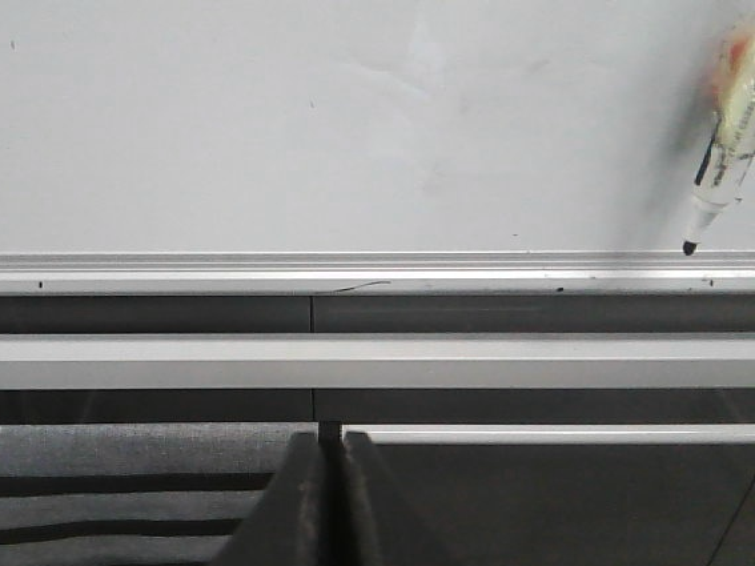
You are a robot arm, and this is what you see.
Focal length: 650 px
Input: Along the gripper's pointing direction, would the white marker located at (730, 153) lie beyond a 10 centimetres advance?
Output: yes
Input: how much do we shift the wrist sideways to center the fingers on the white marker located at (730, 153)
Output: right 5.5 inches
